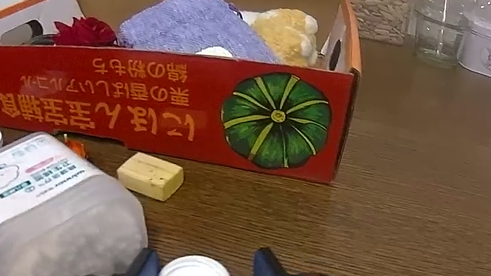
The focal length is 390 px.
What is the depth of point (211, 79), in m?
0.203
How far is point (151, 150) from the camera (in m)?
0.246
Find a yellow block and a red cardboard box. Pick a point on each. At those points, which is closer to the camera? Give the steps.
Yellow block: at (150, 175), depth ≈ 21.2 cm
Red cardboard box: at (99, 113), depth ≈ 24.0 cm
Comparison: 21.2 < 24.0
Answer: yellow block
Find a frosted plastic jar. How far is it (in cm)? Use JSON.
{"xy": [47, 207], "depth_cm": 13.9}
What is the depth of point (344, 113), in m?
0.193
